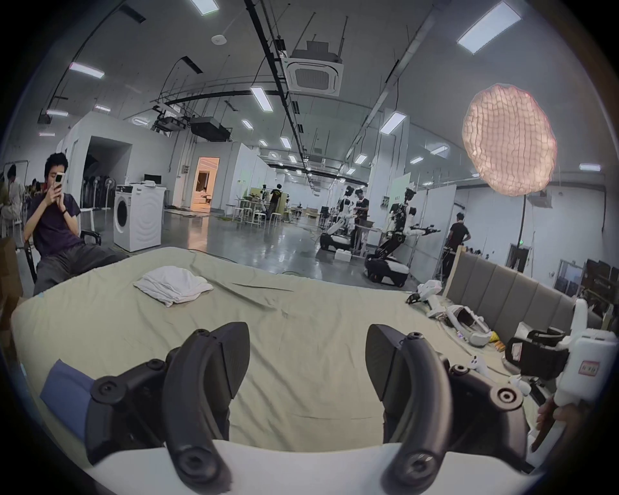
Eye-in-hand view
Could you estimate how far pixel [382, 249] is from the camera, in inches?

106.0 inches

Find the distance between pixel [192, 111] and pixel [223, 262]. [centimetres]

733.5 centimetres

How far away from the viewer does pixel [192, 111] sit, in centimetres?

455.1 centimetres

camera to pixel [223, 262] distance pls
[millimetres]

945 millimetres

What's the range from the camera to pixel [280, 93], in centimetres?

327.9 centimetres

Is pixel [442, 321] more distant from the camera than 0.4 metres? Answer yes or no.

yes

